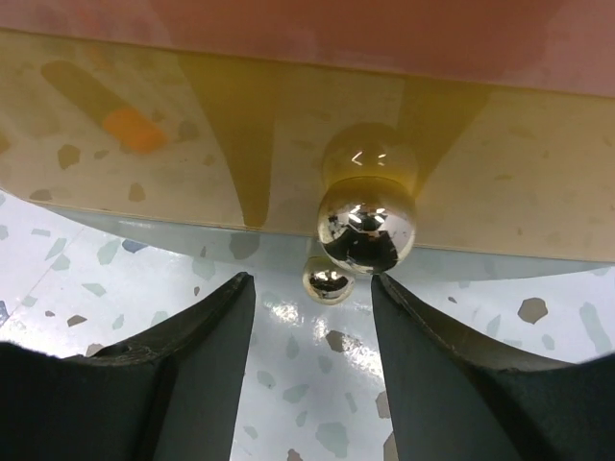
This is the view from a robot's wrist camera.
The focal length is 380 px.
Input: What's the camera depth reading for the point at (48,373)?
A. 19 millimeters B. 86 millimeters C. 40 millimeters D. 185 millimeters
Output: C
Input: Which is closer to the camera if you compare the point at (383,308) and the point at (94,440)?
A. the point at (94,440) B. the point at (383,308)
Output: A
Input: Tell me the distance from the viewpoint to the point at (440,390).
A. 100 millimeters B. 69 millimeters C. 146 millimeters D. 48 millimeters
Output: B
Input: Camera-to-point at (220,315) range?
A. 60 millimeters B. 100 millimeters
Output: B
Input: Compare the point at (485,348) with the point at (356,384): which one is closer to the camera?
A. the point at (356,384) B. the point at (485,348)
Output: B
Input: What is the true 3D distance from the point at (356,384) to the point at (440,390)?
A. 47 millimeters B. 68 millimeters C. 146 millimeters D. 100 millimeters
Output: C
